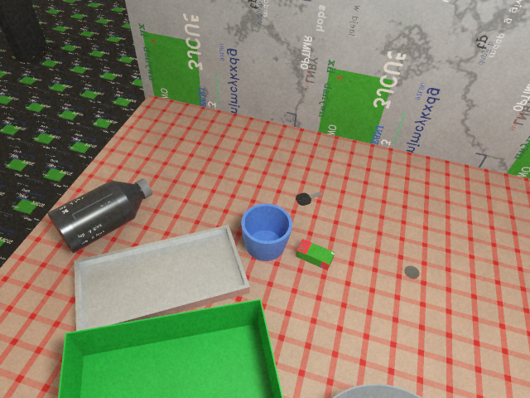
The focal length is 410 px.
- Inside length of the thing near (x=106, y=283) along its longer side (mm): 213 mm
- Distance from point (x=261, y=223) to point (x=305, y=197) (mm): 103 mm
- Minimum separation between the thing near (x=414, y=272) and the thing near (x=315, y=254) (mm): 106 mm
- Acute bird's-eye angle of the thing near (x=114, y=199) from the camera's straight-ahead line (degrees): 45 degrees
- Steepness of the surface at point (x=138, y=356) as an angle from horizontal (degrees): 0 degrees
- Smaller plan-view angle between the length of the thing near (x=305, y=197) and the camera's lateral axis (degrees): 23 degrees
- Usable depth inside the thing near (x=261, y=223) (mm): 52 mm
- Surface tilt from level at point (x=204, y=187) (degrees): 0 degrees
